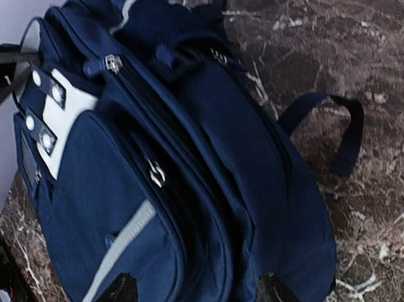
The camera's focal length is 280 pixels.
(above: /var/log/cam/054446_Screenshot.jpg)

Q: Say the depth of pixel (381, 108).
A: Roughly 26.2 centimetres from the viewpoint.
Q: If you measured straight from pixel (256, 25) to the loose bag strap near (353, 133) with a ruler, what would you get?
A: Straight line: 21.3 centimetres.
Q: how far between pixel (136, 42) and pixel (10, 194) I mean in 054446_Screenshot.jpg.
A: Just about 59.2 centimetres.
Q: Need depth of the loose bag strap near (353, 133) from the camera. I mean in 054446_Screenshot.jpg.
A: Close to 27.1 centimetres.
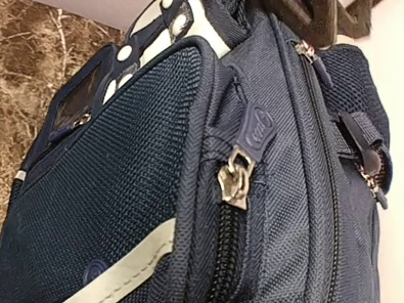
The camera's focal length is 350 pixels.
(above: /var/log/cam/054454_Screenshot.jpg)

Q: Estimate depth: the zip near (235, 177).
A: Approximately 10.4 centimetres.
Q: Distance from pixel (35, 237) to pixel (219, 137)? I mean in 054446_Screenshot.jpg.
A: Straight line: 50.0 centimetres.
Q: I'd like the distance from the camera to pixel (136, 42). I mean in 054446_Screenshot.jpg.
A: I'd estimate 22.2 centimetres.
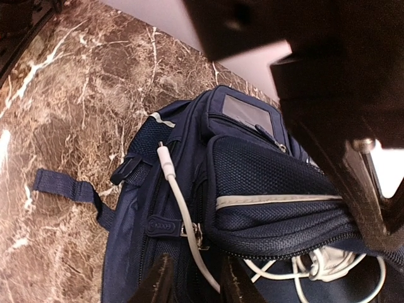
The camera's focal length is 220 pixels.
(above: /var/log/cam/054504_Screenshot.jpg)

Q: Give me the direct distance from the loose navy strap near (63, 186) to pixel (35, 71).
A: roughly 16.4 centimetres
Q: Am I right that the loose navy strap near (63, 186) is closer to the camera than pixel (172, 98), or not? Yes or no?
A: Yes.
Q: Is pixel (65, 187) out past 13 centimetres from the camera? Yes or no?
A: Yes.
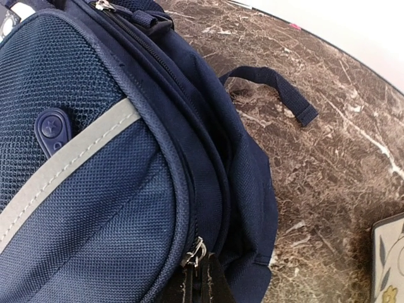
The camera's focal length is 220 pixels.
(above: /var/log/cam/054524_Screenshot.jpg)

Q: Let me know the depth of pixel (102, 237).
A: Estimated at 6.6 centimetres.
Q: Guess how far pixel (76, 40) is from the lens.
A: 6.8 centimetres or so.
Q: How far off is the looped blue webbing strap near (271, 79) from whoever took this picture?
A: I'd estimate 25.0 centimetres.
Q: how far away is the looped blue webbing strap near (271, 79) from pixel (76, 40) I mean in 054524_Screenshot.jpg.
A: Approximately 23.5 centimetres.
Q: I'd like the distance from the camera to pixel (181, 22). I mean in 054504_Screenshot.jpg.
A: Close to 42.5 centimetres.
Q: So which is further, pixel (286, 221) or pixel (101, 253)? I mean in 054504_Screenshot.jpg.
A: Pixel (101, 253) is the farther one.
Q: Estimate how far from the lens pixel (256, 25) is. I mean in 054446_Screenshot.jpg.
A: 37.5 centimetres.
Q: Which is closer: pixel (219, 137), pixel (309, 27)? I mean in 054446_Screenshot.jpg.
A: Closer: pixel (219, 137)
